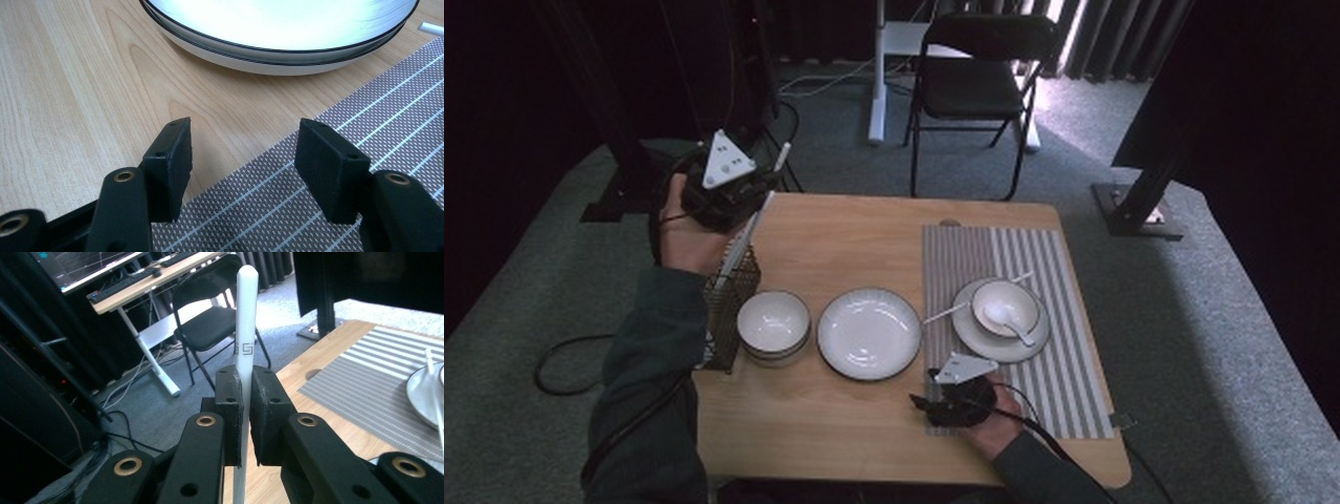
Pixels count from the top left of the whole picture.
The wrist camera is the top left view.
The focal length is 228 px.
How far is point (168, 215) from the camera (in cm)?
7.0
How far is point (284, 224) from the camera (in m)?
0.101
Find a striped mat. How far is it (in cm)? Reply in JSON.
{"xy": [278, 192], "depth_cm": 10.9}
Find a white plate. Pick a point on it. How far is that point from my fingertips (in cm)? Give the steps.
Where the fingertips would meet: pixel (239, 138), depth ≈ 11.2 cm
White plate: pixel (283, 31), depth ≈ 15.7 cm
Ahead = object depth - fingertip depth = 15.7 - 11.2 = 4.5 cm
Right of the fingertips ≈ 3.4 cm
Down from the fingertips ≈ -7.1 cm
Distance = sqrt(ahead^2 + right^2 + down^2) = sqrt(4.5^2 + 3.4^2 + (-7.1)^2) = 9.1 cm
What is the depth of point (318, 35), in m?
0.151
